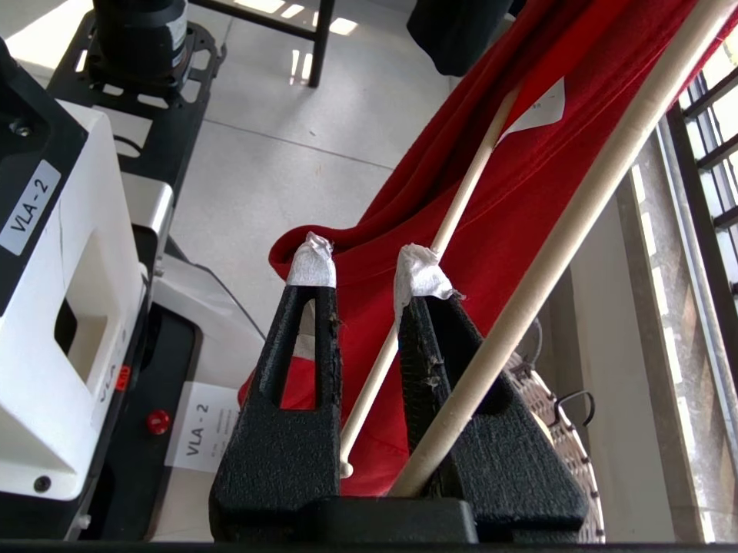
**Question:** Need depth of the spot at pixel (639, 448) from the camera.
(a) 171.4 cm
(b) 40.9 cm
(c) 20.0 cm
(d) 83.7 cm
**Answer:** d

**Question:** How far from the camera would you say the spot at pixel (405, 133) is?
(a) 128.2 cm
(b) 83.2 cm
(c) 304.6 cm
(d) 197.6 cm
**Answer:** a

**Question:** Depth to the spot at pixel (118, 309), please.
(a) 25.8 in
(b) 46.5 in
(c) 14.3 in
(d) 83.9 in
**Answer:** c

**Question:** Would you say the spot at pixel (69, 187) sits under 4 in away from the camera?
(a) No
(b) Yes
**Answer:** a

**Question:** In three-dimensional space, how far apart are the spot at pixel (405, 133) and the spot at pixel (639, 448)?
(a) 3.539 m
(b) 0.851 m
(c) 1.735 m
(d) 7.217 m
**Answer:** b

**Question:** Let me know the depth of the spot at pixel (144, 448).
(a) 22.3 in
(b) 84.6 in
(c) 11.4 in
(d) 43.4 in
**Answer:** a

